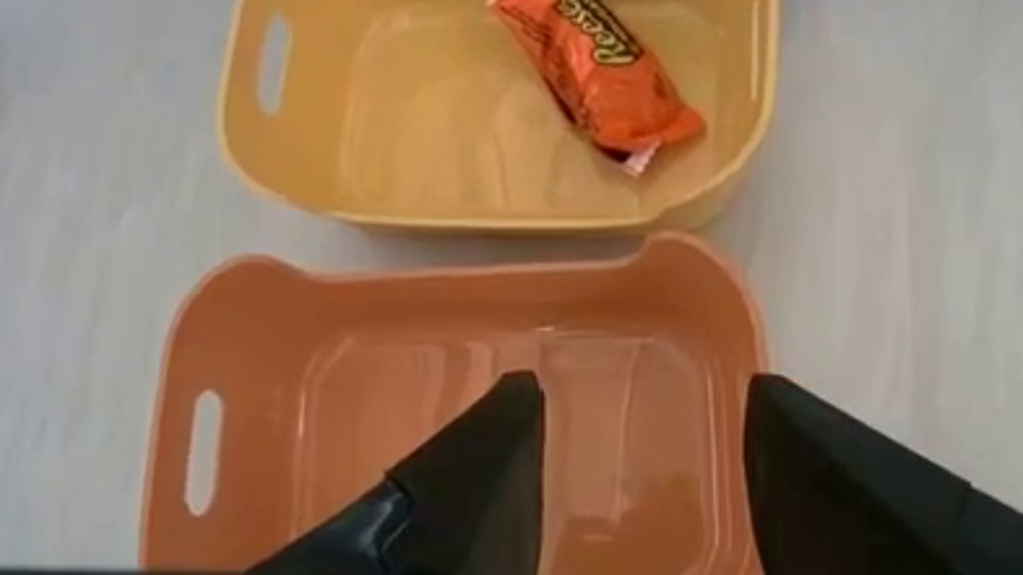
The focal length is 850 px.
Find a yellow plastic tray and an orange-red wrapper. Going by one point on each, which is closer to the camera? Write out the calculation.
Yellow plastic tray: at (391, 120), depth ≈ 29.1 cm
Orange-red wrapper: at (623, 105), depth ≈ 25.9 cm
Compare the depths: 25.9 < 29.1
Closer to the camera: orange-red wrapper
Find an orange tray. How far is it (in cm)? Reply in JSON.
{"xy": [339, 362], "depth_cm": 26.8}
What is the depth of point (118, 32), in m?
0.336
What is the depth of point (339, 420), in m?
0.265
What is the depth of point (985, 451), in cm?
23.1
